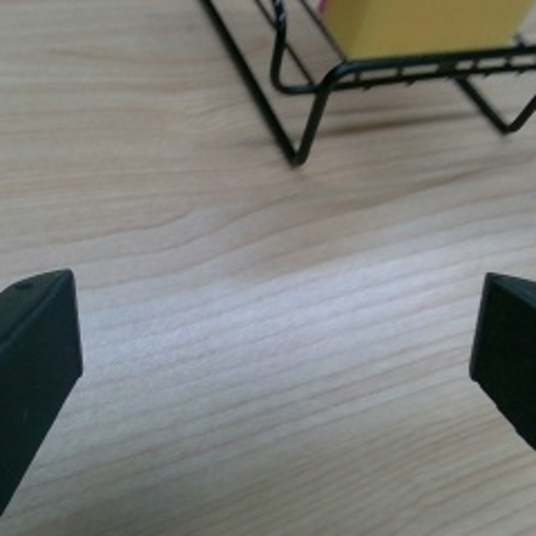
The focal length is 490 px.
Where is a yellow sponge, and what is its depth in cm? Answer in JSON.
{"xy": [380, 27], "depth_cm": 16.0}
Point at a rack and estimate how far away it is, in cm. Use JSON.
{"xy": [360, 72], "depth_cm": 15.2}
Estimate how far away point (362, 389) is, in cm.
14.1
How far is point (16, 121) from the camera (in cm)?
17.7
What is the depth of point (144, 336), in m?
0.140
